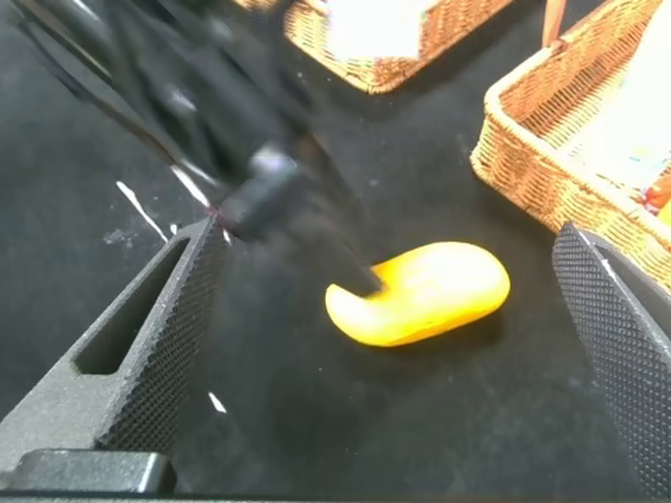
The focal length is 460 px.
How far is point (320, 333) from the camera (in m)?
0.324
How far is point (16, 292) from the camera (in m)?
0.352
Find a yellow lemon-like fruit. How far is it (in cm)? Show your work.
Pixel: (446, 280)
Endpoints: (338, 325), (499, 263)
Apparent size = sqrt((499 - 338)^2 + (325 - 263)^2) = 173 px
Actual size ≈ 11.5 cm
Depth = focal length * actual size / apparent size = 460 * 11.5 / 173 = 30.6 cm
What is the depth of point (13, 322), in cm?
34.0
